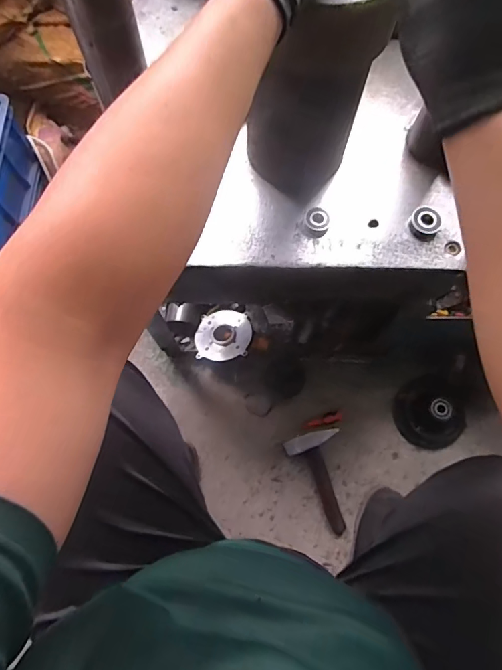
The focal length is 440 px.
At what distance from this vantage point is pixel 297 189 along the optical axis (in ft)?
1.876

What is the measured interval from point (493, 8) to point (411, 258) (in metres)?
0.312

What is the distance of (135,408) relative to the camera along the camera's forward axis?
494mm

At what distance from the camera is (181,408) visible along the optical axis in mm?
946

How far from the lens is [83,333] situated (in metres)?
0.222

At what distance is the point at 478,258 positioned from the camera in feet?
1.020

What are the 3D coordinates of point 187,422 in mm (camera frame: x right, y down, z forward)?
(-136, 185, 941)

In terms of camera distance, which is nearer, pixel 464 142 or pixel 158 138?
pixel 158 138

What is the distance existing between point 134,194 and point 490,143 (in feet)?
0.771

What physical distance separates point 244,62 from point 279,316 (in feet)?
2.206

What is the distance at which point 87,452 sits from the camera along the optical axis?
0.793 ft

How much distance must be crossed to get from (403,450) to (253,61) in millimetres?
838

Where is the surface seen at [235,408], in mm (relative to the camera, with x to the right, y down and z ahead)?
(-34, 156, 945)

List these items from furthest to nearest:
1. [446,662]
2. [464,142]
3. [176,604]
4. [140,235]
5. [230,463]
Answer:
1. [230,463]
2. [446,662]
3. [176,604]
4. [464,142]
5. [140,235]

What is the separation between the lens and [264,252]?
21.82 inches

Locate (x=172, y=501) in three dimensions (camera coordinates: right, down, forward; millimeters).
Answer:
(-93, 195, 523)

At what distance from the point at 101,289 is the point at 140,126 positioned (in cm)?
9.3

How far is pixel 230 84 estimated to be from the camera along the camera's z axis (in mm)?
270

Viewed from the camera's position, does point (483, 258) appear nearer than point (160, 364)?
Yes

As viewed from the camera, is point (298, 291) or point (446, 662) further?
point (298, 291)

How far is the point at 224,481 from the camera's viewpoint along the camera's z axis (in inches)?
35.90

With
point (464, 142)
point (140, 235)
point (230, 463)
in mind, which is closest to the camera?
point (140, 235)

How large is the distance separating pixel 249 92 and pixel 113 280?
0.167m
